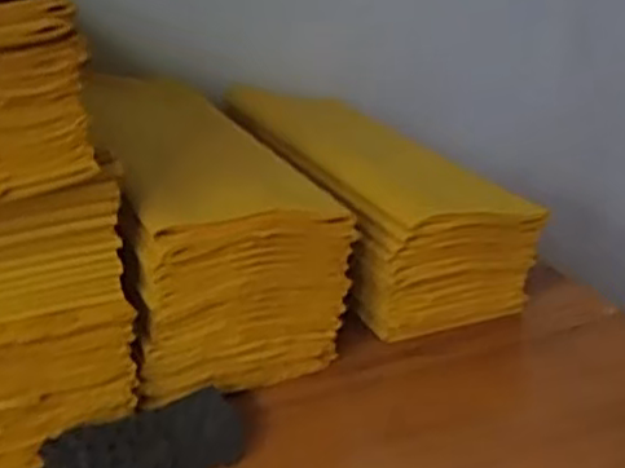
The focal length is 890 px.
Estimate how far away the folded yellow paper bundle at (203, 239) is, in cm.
65.7
